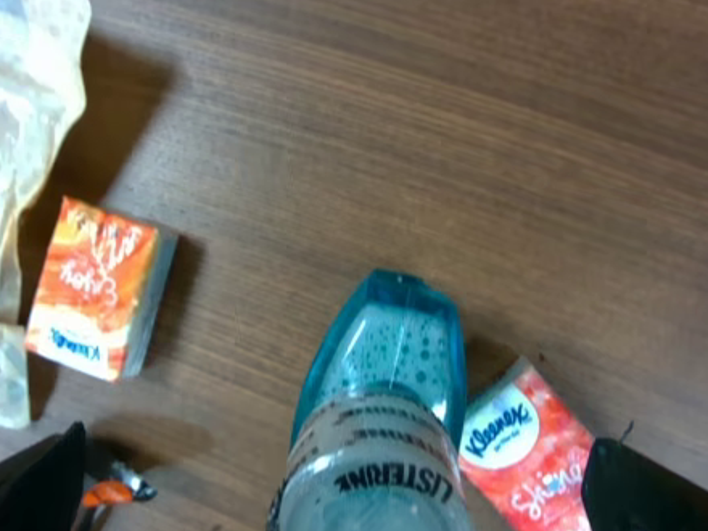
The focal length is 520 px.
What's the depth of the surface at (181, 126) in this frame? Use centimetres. approx. 25.5 centimetres
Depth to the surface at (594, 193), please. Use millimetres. approx. 240 millimetres
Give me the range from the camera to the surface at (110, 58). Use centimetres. approx. 25.8 centimetres
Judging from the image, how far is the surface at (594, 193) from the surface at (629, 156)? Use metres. approx. 0.022 metres
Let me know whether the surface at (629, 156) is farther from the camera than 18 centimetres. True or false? true
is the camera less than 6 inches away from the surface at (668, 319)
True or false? false
